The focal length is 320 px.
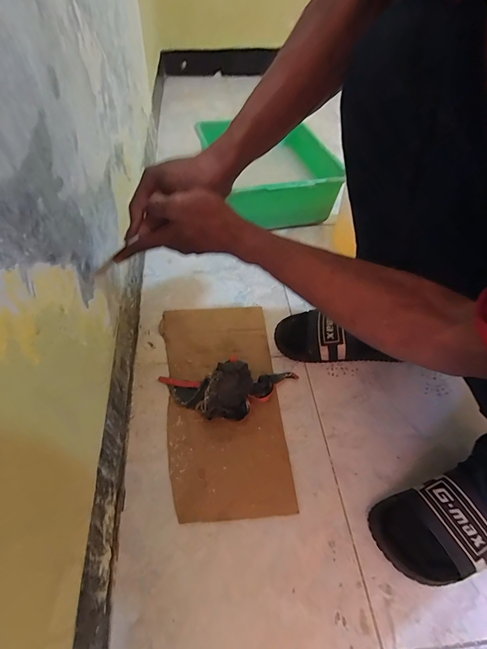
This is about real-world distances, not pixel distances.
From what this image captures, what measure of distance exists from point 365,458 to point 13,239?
19.21 inches

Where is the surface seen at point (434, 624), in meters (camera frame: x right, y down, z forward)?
(0.215, 0.341, 0.349)

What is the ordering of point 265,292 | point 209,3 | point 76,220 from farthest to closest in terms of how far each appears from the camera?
point 209,3
point 265,292
point 76,220

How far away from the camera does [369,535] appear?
398 millimetres

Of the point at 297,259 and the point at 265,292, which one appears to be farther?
the point at 265,292

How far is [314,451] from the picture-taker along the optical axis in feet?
1.543

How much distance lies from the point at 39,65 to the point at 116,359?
0.318 m

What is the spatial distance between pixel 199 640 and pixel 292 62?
1.987 ft

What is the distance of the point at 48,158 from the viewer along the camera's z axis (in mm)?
288

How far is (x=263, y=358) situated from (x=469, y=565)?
37.3 centimetres

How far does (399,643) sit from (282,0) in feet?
6.785

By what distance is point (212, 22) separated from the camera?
1426mm

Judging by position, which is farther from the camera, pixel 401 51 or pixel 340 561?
pixel 340 561

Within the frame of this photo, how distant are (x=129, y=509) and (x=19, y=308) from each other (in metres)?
0.313

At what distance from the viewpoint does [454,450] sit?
475mm

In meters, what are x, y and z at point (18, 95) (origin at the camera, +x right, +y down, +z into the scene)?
(-0.169, -0.169, 0.247)

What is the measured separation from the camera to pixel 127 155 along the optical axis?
2.145 feet

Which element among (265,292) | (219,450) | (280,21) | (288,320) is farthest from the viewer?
(280,21)

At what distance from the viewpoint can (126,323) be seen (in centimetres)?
53.2

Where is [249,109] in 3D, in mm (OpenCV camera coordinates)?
(5, -217, 346)

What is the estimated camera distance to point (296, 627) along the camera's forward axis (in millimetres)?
337

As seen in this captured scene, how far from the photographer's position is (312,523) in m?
0.407

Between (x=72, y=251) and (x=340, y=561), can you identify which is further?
(x=340, y=561)
